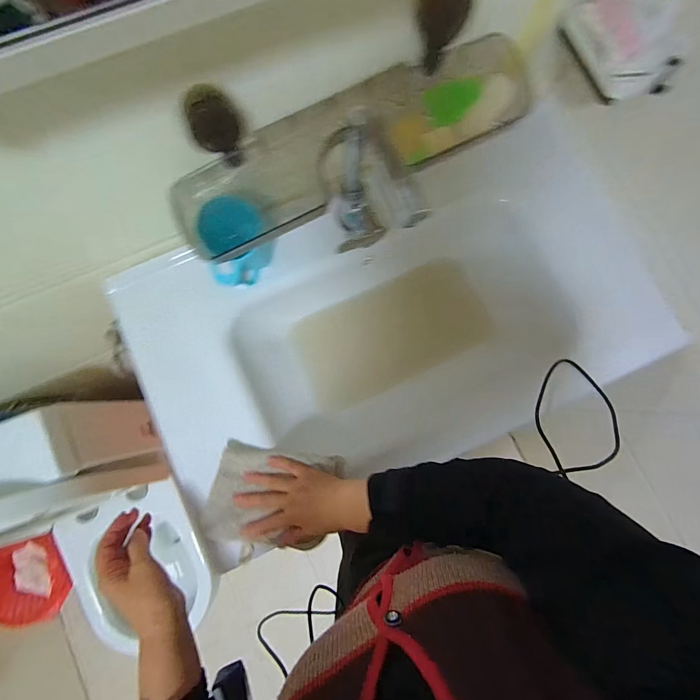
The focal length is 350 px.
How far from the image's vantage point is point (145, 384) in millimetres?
520

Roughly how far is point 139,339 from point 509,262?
0.635 m

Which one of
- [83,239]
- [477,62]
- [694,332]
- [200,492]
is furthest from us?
[83,239]

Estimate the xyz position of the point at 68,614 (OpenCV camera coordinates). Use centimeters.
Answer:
(-100.2, 94.2, 121.8)

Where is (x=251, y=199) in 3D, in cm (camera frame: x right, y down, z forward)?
(-14.0, -21.3, 49.4)

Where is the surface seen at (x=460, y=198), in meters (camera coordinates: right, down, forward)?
(0.204, -0.279, 0.642)

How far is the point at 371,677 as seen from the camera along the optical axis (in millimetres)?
230

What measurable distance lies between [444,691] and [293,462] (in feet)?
1.110

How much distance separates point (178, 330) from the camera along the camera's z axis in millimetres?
543

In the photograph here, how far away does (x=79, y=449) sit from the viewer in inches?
26.91

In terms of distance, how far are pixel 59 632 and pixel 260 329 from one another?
4.795 feet

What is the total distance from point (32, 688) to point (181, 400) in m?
1.353

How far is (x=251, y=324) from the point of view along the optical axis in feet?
1.882

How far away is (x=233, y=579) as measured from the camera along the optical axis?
985 mm

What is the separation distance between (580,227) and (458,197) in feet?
0.700

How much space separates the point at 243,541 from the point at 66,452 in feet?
1.419

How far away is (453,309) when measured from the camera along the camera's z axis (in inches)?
25.71

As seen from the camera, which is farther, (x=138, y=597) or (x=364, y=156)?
(x=364, y=156)

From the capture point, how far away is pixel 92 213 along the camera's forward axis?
1029mm

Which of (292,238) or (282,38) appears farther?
(292,238)

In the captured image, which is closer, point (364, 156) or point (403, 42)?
point (403, 42)

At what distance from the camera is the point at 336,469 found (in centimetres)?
50.2

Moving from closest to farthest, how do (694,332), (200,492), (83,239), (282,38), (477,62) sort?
(282,38) < (477,62) < (200,492) < (694,332) < (83,239)
